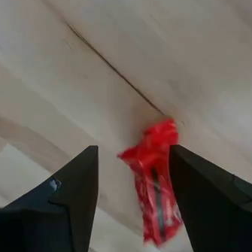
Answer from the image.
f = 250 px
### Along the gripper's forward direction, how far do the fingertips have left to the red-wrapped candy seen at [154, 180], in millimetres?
5 millimetres.

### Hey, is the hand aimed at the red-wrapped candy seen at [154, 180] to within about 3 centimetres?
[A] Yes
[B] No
A

